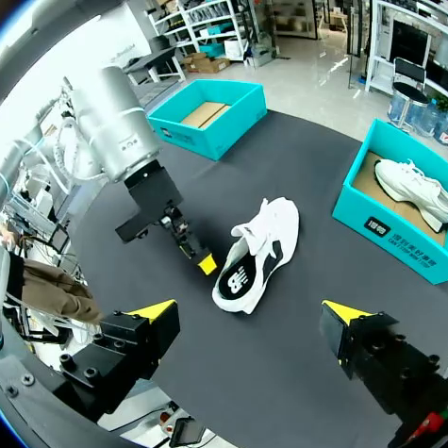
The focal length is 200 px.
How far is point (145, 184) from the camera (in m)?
0.243
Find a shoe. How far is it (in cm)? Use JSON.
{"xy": [404, 183], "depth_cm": 39.7}
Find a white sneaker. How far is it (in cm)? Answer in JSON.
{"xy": [266, 245], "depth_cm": 39.3}
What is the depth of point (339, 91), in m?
1.841
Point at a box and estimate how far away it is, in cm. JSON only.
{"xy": [393, 225], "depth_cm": 33.3}
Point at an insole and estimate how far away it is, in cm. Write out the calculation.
Pixel: (237, 280)
Edges: (229, 268), (250, 288)
Apparent size = sqrt((250 - 229)^2 + (288 - 268)^2) = 29 px
Physical size: about 5.9 cm
Depth = focal length * physical size / apparent size = 200 * 5.9 / 29 = 40.7 cm
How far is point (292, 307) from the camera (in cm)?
41.7
